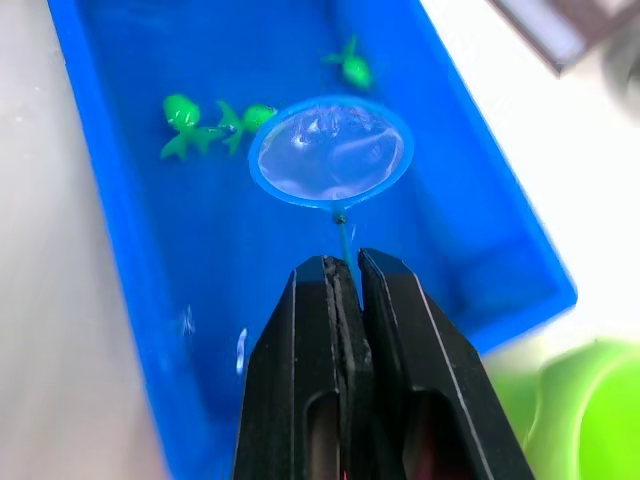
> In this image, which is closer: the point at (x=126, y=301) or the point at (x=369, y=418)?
That would be the point at (x=369, y=418).
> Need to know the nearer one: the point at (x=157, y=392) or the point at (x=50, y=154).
The point at (x=157, y=392) is the nearer one.
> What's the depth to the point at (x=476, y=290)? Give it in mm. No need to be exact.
Depth: 216 millimetres.
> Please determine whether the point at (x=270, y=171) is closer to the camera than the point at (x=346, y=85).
Yes.
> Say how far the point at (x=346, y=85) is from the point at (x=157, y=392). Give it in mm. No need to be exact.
215 millimetres
